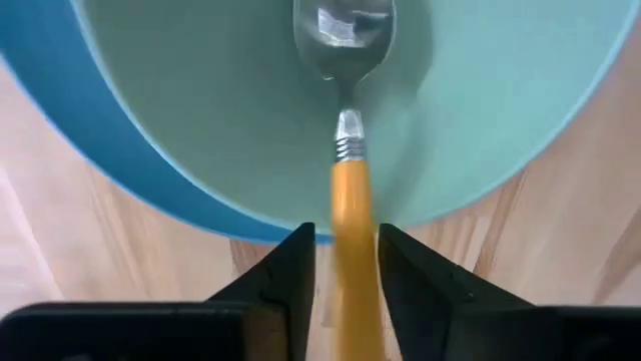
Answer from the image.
How deep is the spoon at <345, 150> relative to the fingertips, in the gripper's pointing direction? approx. 1.6 centimeters
Need the vertical delta between the gripper's pointing axis and the spoon at <345, 150> in tool coordinates. 2.7 centimeters up
